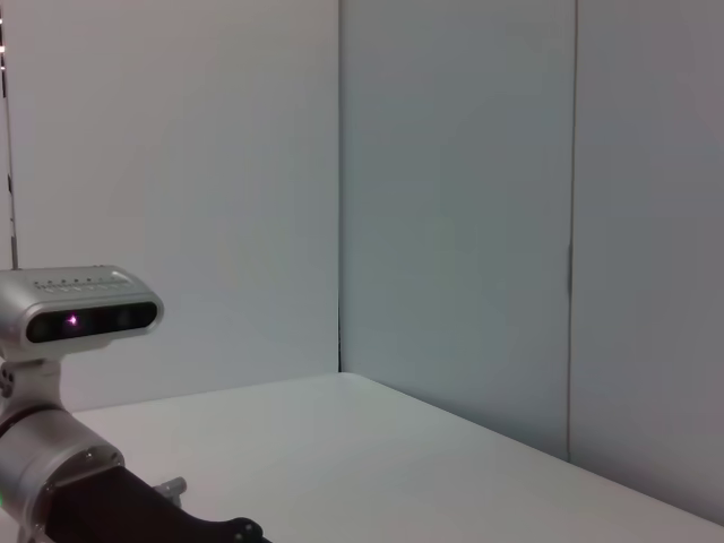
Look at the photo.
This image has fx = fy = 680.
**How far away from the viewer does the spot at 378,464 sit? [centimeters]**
62.8 centimeters from the camera.

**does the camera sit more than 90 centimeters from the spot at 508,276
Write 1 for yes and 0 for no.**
0

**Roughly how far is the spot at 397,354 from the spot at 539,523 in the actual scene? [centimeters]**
Just about 37.7 centimeters.

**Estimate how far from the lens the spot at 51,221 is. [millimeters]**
Roughly 756 millimeters.

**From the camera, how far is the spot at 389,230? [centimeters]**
I'd estimate 86.7 centimeters.

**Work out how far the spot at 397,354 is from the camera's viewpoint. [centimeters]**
That's 87.2 centimeters.

